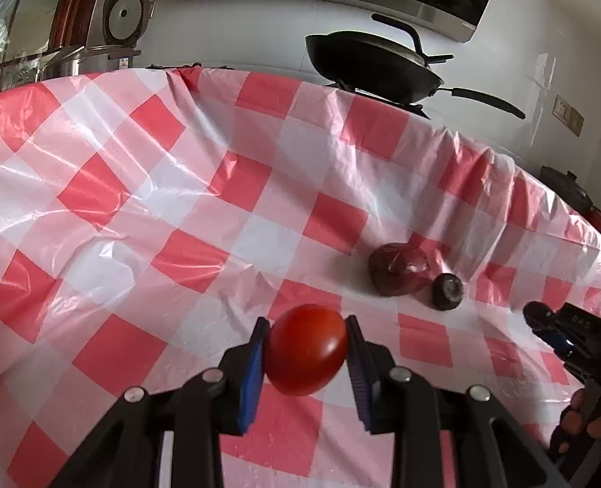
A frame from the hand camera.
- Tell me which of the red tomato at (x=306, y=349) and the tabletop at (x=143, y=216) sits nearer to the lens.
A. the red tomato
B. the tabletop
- A.
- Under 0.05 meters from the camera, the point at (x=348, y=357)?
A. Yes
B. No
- B.
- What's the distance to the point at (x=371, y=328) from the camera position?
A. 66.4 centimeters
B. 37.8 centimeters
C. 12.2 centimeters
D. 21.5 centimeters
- D.
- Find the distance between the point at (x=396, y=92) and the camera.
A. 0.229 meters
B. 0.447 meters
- B.
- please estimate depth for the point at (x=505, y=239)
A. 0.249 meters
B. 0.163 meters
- A.
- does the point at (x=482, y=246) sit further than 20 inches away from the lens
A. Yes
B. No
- B.
